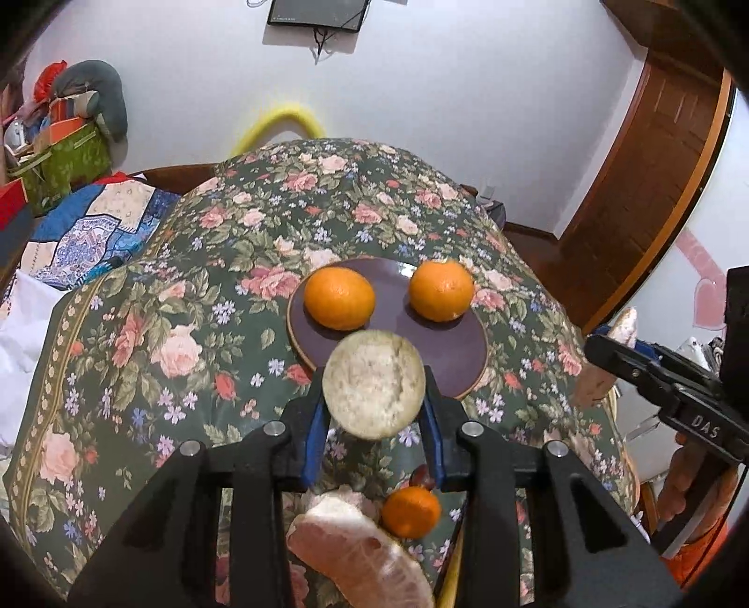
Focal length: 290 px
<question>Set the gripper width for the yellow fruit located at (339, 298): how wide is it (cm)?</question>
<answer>About 6.2 centimeters across.</answer>
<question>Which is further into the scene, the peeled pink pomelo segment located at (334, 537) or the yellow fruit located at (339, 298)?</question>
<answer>That would be the yellow fruit.</answer>
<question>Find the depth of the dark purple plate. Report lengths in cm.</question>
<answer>27.3 centimeters from the camera.</answer>
